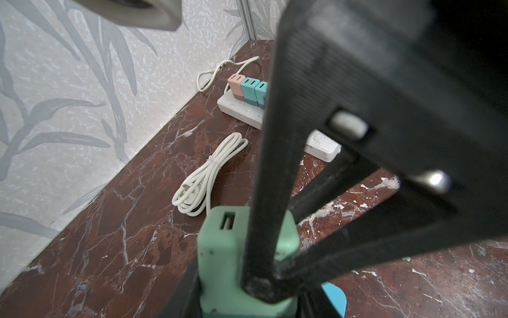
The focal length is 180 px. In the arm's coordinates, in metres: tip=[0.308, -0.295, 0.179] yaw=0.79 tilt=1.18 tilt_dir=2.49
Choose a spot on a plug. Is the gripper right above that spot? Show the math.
Plug: pixel (220, 261)
Where the gripper would land: (251, 261)
Offset right in the picture: about -0.003 m
Offset up in the picture: about -0.007 m
Picture right, in the arm's axes = (cos(yaw), sin(yaw)) = (cos(0.79), sin(0.79)) = (0.704, 0.710)
Picture up, in the arm's axes = (-sin(yaw), cos(yaw)) = (-0.710, 0.704)
Move = offset right * picture right + offset up * picture up = -0.003 * (0.704, 0.710) + (-0.007) * (-0.710, 0.704) = (0.003, -0.007) m
New position = tip + move = (0.308, -0.295) + (0.003, -0.007) = (0.311, -0.302) m
Distance to move = sqrt(0.003^2 + (-0.007)^2) = 0.008 m
Lined up (within 0.02 m)? 0.008 < 0.02, so yes
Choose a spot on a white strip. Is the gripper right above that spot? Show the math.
White strip: pixel (239, 113)
Where the gripper would land: (251, 261)
Offset right in the picture: about -0.069 m
Offset up in the picture: about 0.306 m
Picture right, in the arm's axes = (cos(yaw), sin(yaw)) = (cos(0.79), sin(0.79)) = (0.704, 0.710)
Picture up, in the arm's axes = (-sin(yaw), cos(yaw)) = (-0.710, 0.704)
Move = offset right * picture right + offset up * picture up = -0.069 * (0.704, 0.710) + 0.306 * (-0.710, 0.704) = (-0.266, 0.166) m
New position = tip + move = (0.308, -0.295) + (-0.266, 0.166) = (0.042, -0.129) m
Distance to move = sqrt((-0.266)^2 + 0.166^2) = 0.314 m
Lined up (within 0.02 m)? 0.314 >= 0.02, so no
